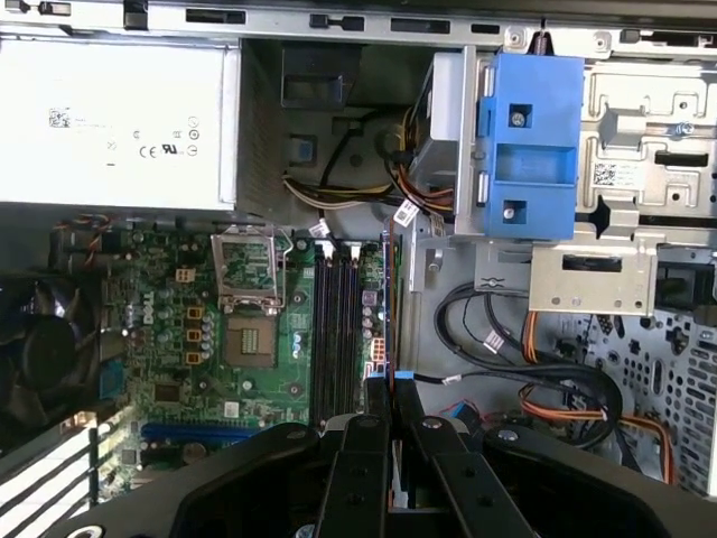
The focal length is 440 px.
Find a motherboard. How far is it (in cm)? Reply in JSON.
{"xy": [252, 331], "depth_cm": 36.0}
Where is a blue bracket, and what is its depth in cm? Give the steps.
Pixel: (529, 120)
Edge pixels: (522, 238), (533, 55)
Size in the image = sqrt((533 - 522)^2 + (238 - 55)^2) = 183 px
True size ≈ 8.2 cm
Depth = focal length * true size / size in the image = 440 * 8.2 / 183 = 19.7 cm
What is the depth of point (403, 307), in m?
0.369
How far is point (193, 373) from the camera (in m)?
0.363
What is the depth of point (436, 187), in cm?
33.6
